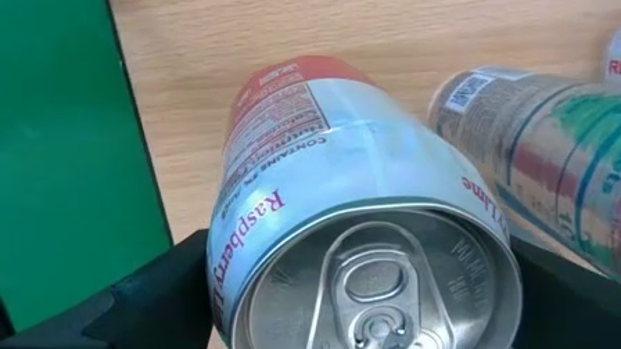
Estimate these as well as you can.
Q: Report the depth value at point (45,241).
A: 0.258 metres
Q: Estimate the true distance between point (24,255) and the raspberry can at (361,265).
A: 0.249 metres
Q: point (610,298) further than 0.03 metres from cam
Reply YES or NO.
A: YES
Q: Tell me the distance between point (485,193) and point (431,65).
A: 0.132 metres
